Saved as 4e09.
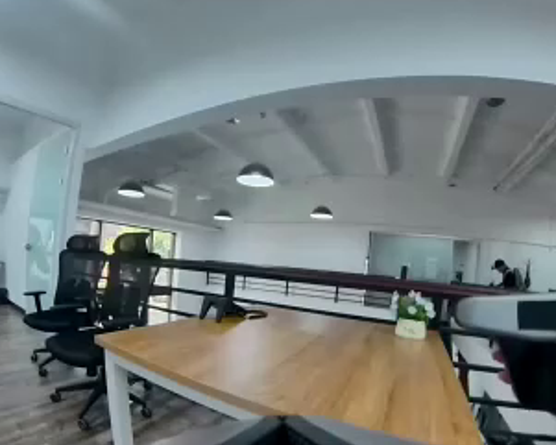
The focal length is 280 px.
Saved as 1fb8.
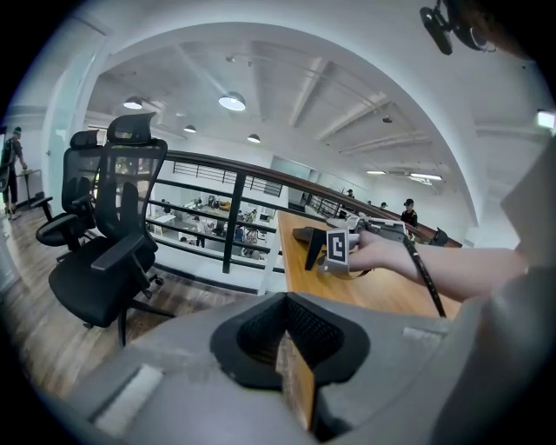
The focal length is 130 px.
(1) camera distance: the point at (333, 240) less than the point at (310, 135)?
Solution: yep
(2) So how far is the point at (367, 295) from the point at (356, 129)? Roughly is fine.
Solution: 5.4 m
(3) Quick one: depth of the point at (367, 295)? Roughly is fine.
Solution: 0.3 m
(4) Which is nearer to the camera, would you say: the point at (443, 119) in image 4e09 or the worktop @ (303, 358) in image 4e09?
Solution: the worktop @ (303, 358) in image 4e09
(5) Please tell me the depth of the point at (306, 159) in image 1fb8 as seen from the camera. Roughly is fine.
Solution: 5.9 m
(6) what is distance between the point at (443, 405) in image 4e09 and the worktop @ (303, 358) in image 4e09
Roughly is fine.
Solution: 0.4 m
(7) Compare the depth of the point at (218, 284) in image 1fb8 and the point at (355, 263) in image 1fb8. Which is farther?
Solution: the point at (218, 284) in image 1fb8
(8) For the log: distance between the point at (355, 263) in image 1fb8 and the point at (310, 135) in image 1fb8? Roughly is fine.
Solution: 6.9 m
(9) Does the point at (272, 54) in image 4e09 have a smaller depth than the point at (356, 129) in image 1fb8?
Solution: yep
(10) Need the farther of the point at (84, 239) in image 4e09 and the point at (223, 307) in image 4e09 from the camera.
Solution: the point at (84, 239) in image 4e09
